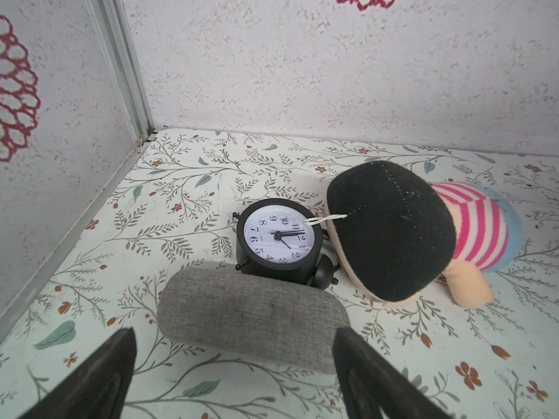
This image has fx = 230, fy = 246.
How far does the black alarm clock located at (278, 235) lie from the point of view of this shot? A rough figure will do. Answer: 9 in
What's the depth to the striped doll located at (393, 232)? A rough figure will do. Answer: 8 in
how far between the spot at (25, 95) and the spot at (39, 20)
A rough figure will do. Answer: 3 in
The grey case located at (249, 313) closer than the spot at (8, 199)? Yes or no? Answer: yes
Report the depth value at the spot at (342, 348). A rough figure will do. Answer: 4 in
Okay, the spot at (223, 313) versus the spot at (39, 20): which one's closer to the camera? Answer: the spot at (223, 313)
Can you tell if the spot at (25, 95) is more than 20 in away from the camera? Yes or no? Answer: no
